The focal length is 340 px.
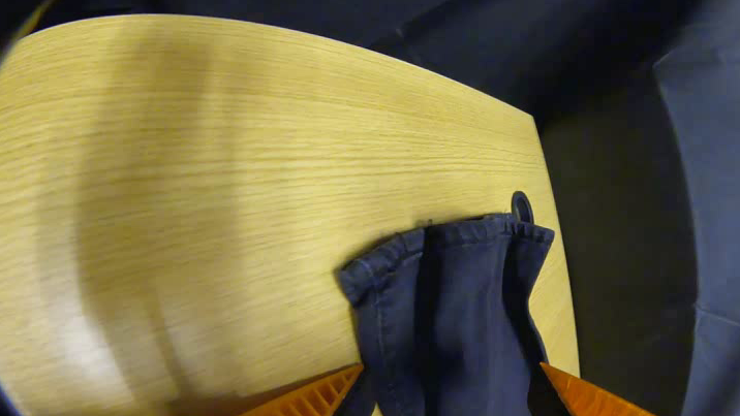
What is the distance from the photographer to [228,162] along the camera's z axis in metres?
0.13

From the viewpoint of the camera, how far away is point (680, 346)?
0.24 metres

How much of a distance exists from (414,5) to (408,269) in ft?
1.48

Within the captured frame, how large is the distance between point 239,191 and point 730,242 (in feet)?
1.52

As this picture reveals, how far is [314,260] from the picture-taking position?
0.484 feet

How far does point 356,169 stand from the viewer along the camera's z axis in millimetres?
175

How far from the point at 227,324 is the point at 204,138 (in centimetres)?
8.3

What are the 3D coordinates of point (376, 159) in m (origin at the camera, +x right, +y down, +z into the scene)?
(0.003, -0.031, 0.187)

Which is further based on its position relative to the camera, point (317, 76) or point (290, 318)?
point (317, 76)

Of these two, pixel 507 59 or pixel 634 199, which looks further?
pixel 507 59

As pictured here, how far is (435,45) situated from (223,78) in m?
0.45

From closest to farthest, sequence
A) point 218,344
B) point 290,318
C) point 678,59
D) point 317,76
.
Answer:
point 218,344, point 290,318, point 317,76, point 678,59

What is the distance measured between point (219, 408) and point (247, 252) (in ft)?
0.24

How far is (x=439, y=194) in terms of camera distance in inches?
8.74

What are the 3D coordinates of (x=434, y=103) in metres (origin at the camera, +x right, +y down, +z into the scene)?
(0.045, -0.092, 0.240)

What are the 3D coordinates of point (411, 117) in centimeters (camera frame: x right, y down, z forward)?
(2.5, -7.0, 21.6)

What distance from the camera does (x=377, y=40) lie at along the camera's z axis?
48.9cm

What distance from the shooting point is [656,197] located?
0.28 m

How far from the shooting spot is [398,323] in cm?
16.0

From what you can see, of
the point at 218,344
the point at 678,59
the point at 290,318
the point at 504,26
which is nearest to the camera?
the point at 218,344

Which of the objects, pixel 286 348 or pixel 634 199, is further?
pixel 634 199

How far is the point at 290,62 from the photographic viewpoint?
0.516 feet

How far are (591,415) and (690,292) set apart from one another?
349 millimetres
